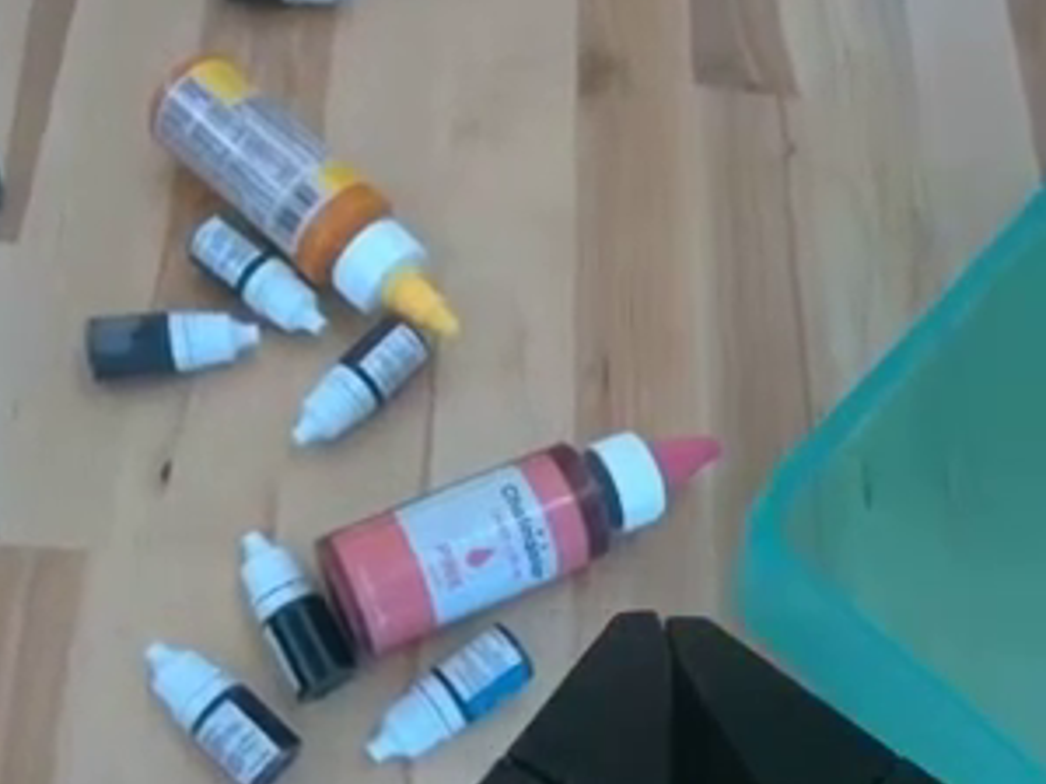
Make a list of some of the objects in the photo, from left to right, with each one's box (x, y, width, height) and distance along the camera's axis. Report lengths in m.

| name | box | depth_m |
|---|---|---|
| small dropper bottle | [84, 312, 175, 73] | 0.332 |
| orange bottle | [150, 56, 308, 280] | 0.339 |
| small dropper bottle | [189, 217, 140, 119] | 0.348 |
| small dropper bottle | [241, 532, 116, 172] | 0.305 |
| small dropper bottle | [294, 318, 136, 130] | 0.339 |
| pink bottle | [318, 434, 403, 220] | 0.298 |
| small dropper bottle | [367, 623, 168, 140] | 0.306 |

